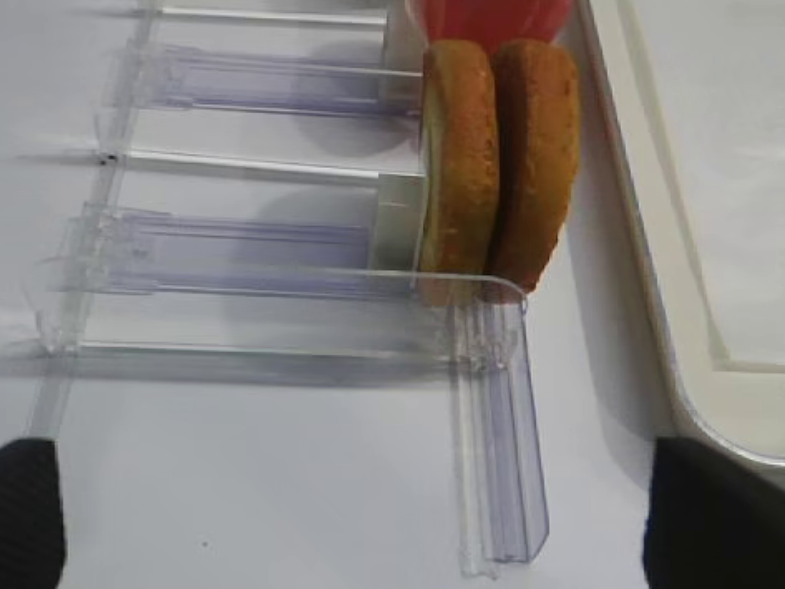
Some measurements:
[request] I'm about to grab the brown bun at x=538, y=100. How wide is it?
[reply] 25 millimetres
